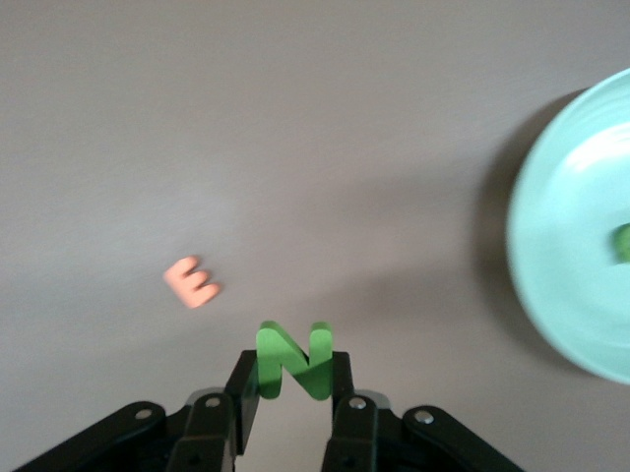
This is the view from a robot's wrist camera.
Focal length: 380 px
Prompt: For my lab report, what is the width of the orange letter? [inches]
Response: 1.4 inches.

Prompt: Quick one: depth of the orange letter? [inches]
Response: 10.0 inches.

